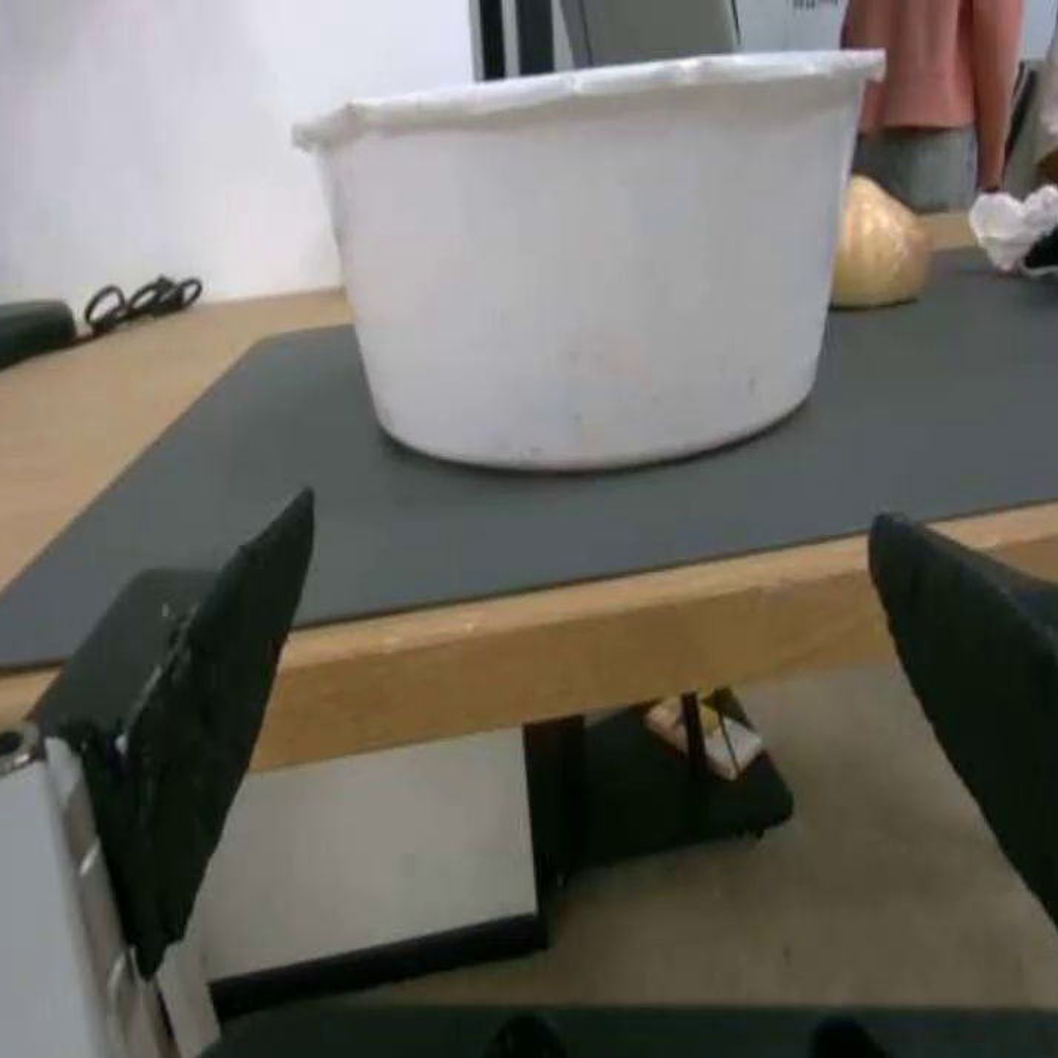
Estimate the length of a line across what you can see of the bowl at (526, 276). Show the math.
True span ≈ 17.6 cm
Endpoints: (349, 295), (836, 244)
Span in the image = √((836 - 349)² + (295 - 244)²) = 490 px
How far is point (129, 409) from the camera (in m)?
0.405
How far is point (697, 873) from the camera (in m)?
1.161
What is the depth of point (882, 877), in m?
1.115
